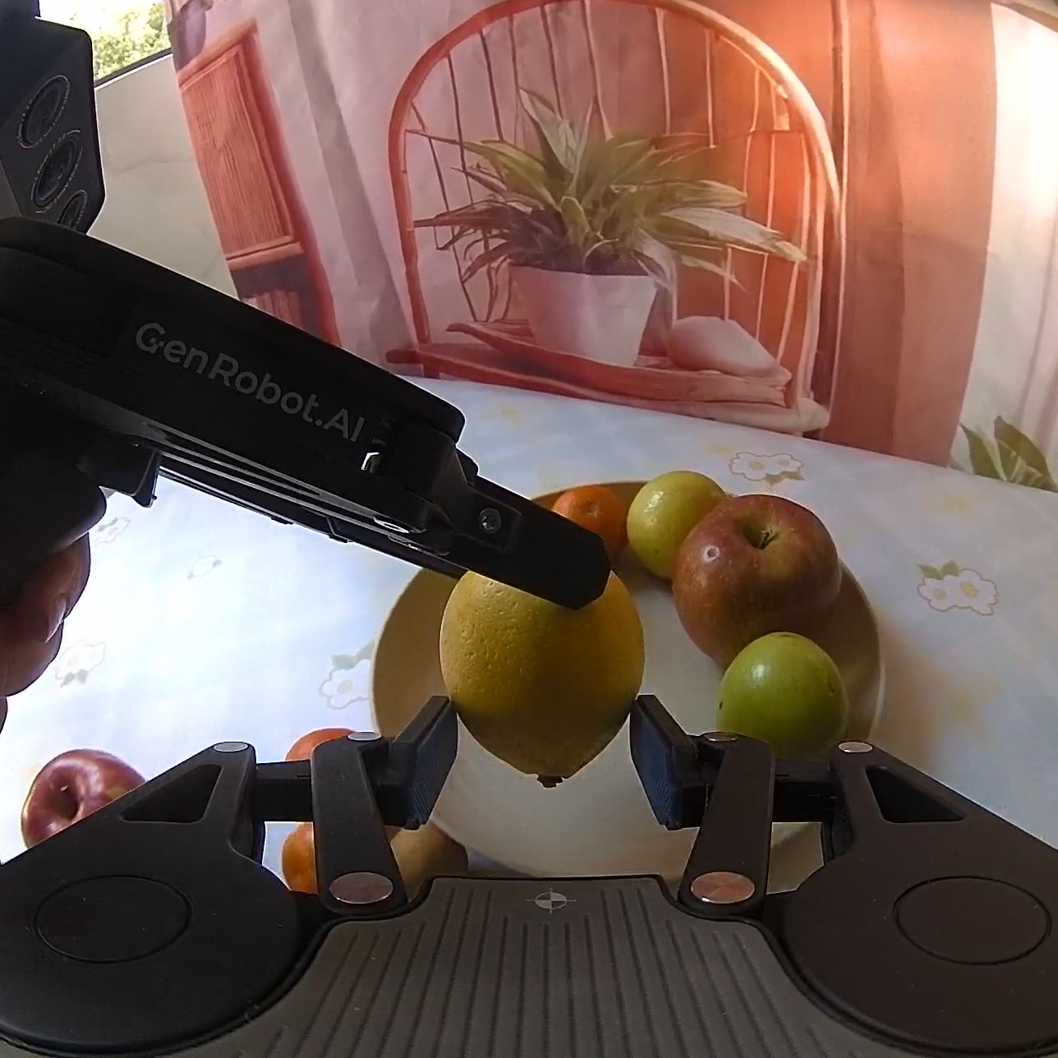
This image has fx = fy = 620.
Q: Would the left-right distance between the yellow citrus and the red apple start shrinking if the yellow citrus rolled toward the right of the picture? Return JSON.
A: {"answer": "no"}
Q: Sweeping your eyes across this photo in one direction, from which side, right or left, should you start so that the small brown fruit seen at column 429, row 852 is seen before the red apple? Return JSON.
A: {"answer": "right"}
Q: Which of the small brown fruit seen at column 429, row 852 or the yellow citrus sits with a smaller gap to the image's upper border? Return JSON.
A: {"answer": "the yellow citrus"}
